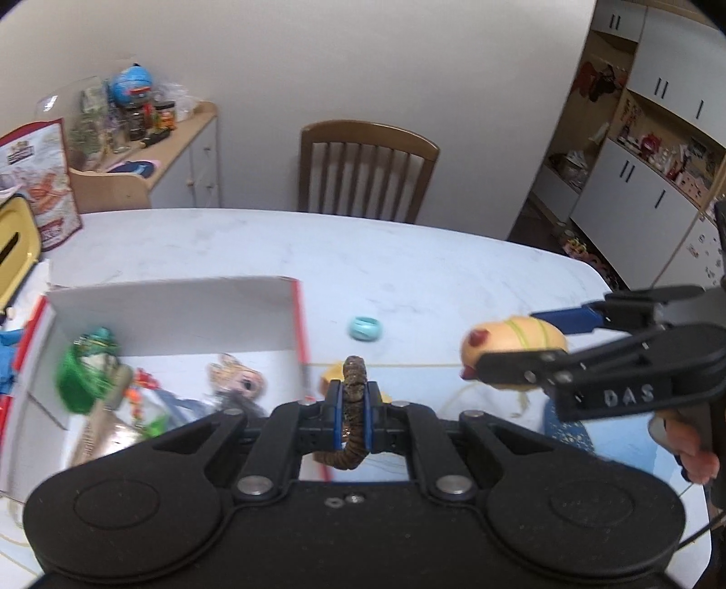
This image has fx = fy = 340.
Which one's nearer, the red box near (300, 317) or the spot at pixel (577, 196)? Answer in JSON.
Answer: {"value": "red box near (300, 317)"}
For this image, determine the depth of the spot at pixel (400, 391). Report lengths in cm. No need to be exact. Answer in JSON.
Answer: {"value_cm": 37}
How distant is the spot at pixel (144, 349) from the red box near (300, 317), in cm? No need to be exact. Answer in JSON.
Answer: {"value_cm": 20}
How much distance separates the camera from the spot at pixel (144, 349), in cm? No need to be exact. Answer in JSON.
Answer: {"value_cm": 33}
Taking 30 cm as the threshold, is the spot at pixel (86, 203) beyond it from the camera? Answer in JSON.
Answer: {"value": true}
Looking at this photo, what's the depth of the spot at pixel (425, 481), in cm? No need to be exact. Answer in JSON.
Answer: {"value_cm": 6}
